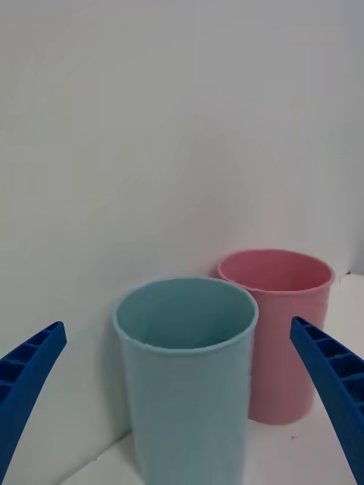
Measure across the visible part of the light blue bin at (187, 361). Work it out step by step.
Actual size ≈ 13.4 cm
Opposite edges: (127, 381), (249, 381)
Size in pixels = 249 - 127 = 122 px
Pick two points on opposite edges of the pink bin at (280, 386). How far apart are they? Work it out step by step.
Actual size ≈ 25.8 cm
Opposite edges: (271, 249), (306, 412)
Size in pixels = √((306 - 271)² + (412 - 249)²) = 167 px
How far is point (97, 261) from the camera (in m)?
0.348
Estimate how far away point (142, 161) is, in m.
0.358
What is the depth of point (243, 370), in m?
0.313
